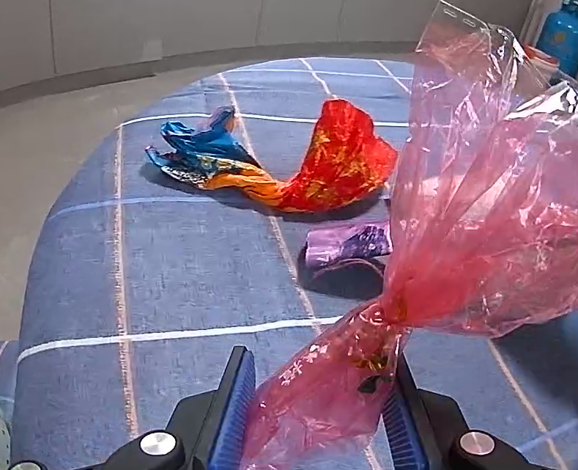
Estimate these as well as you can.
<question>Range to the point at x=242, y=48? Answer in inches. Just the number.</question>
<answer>72.9</answer>
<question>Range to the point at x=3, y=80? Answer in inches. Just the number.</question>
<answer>53.6</answer>
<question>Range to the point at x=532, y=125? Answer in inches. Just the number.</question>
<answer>3.3</answer>
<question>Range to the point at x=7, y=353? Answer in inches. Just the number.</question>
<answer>15.6</answer>
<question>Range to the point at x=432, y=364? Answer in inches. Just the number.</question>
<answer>8.2</answer>
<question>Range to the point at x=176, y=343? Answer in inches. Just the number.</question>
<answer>7.5</answer>
